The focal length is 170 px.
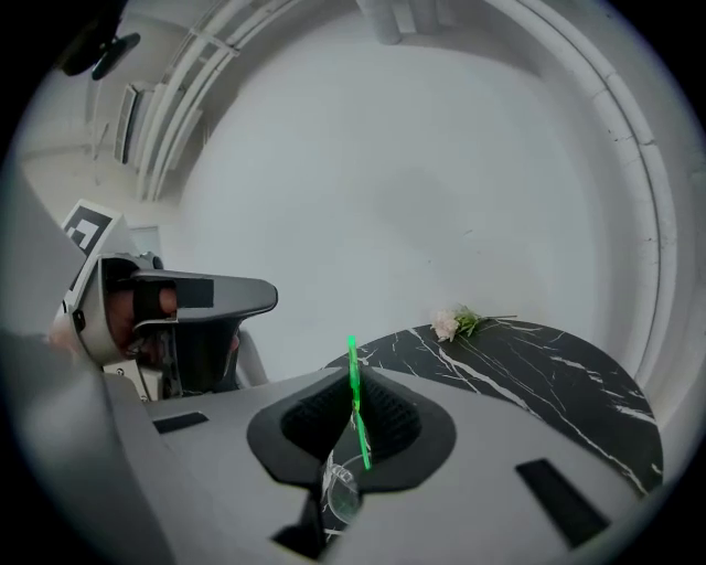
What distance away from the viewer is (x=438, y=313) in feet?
1.670

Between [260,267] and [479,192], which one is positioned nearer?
[479,192]

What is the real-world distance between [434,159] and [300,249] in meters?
0.694

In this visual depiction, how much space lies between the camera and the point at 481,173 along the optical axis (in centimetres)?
43.6

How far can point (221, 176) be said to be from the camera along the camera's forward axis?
3.243 feet

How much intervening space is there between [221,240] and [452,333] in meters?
1.601

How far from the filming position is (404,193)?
0.560 m

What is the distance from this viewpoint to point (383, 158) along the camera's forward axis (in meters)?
0.554

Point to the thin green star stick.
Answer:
[356,411]

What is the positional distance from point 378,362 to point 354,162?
0.761 metres

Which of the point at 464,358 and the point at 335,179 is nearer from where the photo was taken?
the point at 464,358

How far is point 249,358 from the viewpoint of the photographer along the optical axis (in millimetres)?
1303

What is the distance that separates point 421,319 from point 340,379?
2.015 feet

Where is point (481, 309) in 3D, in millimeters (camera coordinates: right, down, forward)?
(463, 94, 532)

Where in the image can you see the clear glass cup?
(338, 496)

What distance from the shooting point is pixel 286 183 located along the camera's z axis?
2.466ft

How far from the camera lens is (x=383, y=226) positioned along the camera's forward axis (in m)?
0.620

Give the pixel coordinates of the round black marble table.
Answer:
(531, 359)

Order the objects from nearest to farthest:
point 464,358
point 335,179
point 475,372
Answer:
point 475,372 < point 464,358 < point 335,179

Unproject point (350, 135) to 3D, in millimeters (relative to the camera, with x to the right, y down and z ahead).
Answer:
(-24, -631, 574)
